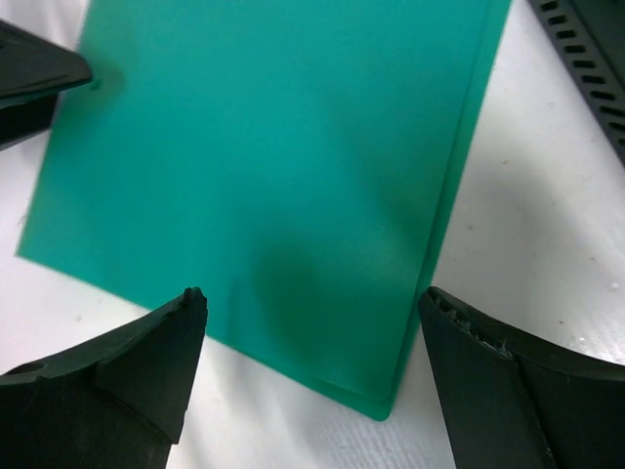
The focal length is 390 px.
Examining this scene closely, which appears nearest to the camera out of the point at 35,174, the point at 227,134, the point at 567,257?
the point at 567,257

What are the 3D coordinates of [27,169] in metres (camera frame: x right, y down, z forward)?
(-0.210, -0.049, 0.276)

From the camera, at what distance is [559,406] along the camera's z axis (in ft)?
0.212

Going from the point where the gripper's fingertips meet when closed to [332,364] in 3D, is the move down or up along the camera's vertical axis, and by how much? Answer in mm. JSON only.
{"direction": "down", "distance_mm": 30}

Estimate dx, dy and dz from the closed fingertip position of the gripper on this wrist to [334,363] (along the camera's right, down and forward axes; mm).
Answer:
(9, 29, 10)

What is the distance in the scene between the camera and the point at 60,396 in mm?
64

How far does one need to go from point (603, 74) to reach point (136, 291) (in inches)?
8.53

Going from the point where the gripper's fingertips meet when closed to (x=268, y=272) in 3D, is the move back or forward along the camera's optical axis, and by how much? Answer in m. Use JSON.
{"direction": "forward", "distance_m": 0.025}

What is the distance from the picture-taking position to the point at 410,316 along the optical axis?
152mm

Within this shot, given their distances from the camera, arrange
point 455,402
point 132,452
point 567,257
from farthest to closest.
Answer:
1. point 567,257
2. point 455,402
3. point 132,452

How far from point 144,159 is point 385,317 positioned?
153mm

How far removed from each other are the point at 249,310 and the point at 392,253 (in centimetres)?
7.0

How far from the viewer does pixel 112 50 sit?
0.742 ft

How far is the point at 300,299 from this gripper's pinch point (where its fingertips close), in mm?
20

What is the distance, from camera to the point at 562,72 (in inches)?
5.51

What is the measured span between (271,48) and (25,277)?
22.8 cm

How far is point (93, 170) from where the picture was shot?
221 millimetres

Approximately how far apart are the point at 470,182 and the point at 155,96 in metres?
0.171

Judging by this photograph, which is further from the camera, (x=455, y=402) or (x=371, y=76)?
(x=371, y=76)

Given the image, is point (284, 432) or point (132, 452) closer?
point (132, 452)

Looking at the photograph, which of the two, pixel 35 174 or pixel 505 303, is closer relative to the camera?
pixel 505 303

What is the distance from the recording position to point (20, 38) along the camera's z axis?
17.6cm

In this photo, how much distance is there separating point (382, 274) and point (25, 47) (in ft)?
0.633

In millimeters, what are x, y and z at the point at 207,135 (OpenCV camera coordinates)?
(-56, -52, 195)

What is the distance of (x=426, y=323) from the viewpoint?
0.141 m

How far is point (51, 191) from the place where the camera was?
23.2cm

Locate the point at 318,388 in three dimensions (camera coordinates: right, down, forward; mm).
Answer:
(1, 65, 164)
